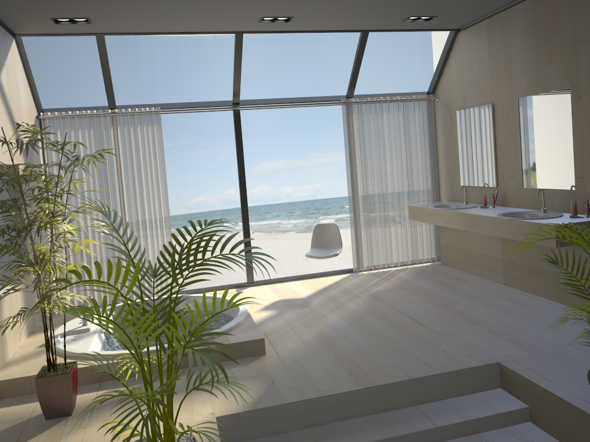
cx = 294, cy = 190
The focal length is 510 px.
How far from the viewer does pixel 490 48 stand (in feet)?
17.2

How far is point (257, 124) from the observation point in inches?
636

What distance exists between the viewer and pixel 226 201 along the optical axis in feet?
52.8

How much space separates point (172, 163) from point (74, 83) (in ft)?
11.5

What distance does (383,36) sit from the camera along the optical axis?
1608 centimetres

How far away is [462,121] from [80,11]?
4.06m

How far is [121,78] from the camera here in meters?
15.0

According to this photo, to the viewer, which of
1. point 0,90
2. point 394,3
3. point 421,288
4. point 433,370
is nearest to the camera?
point 433,370

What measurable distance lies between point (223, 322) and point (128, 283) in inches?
60.2

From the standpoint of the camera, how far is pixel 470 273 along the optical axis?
5.72 m

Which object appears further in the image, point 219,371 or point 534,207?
point 534,207

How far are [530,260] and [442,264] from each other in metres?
1.61

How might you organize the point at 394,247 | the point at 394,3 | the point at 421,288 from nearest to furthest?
the point at 394,3 → the point at 421,288 → the point at 394,247

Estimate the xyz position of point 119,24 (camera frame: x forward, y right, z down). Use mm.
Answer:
(4589, -1579, -1495)

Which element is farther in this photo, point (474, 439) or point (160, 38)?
point (160, 38)

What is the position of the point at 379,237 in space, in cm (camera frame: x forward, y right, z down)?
(621, 104, 58)

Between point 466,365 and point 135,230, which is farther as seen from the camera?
point 135,230

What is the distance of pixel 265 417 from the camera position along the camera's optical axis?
9.63 ft

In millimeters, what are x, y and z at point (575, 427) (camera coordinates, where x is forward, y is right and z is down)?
(2705, 1490, 1261)

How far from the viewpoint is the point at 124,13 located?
4.29 metres

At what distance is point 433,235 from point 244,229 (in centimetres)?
237

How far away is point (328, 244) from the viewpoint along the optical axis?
19.0 feet

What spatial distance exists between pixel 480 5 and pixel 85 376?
462cm
